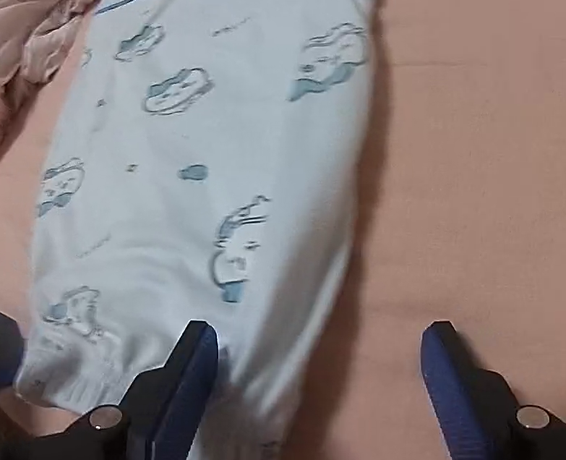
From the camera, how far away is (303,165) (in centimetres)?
12.4

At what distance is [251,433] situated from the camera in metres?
0.106

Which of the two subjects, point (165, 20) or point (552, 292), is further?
point (165, 20)

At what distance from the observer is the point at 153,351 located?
0.432 ft

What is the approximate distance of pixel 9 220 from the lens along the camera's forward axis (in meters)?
0.228

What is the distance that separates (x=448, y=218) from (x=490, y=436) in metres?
0.057

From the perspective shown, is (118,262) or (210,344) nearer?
(210,344)

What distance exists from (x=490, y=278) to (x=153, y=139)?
0.428ft

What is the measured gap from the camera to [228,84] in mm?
156

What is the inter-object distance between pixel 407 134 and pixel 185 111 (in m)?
0.086

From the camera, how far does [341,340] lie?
0.369 feet

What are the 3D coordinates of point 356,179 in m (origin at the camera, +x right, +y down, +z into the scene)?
(0.020, -0.014, 0.124)

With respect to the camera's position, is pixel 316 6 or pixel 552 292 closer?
pixel 552 292

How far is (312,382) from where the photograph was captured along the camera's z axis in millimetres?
112

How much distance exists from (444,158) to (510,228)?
0.088ft

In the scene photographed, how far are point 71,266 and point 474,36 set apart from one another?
170mm

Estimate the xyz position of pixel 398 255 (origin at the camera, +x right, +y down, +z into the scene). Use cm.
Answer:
(3.0, 0.7, 11.2)

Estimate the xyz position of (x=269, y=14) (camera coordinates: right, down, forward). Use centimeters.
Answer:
(-0.7, -8.3, 15.9)

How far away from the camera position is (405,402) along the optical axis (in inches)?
3.92

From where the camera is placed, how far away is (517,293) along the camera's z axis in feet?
0.306

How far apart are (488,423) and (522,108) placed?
8.1cm
